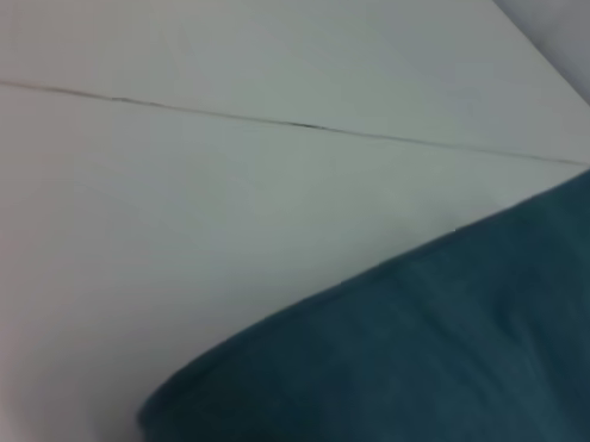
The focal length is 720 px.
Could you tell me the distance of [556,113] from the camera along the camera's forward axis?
66.7 centimetres

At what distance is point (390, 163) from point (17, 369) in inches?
10.28

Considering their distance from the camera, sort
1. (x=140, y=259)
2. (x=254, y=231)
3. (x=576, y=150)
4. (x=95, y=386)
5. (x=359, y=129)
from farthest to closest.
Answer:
(x=576, y=150)
(x=359, y=129)
(x=254, y=231)
(x=140, y=259)
(x=95, y=386)

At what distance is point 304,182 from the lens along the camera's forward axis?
0.354 metres

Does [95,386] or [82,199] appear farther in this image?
[82,199]

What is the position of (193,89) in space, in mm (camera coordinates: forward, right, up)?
(358, -50, 65)

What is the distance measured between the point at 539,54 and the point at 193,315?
0.646 m

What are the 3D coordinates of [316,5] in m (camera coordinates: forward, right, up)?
(0.527, 0.016, 0.157)

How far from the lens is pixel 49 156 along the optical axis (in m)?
0.272

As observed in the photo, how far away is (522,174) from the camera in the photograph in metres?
0.519

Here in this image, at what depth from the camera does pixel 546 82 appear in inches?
28.35

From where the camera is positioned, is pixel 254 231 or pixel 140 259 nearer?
pixel 140 259

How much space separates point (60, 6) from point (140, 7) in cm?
5.2

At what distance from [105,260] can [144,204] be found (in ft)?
0.120

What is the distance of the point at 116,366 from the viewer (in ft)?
0.735

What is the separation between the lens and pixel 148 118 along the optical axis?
32.1 centimetres

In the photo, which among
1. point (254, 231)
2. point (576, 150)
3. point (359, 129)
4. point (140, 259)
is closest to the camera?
point (140, 259)

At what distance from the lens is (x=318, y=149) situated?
15.11 inches

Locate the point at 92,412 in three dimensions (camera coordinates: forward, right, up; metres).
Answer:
(0.209, -0.058, -0.055)

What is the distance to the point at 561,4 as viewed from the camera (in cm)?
78.5

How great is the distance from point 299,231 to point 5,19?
0.157 m

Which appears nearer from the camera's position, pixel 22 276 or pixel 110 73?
pixel 22 276

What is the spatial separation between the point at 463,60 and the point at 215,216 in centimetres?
39.6
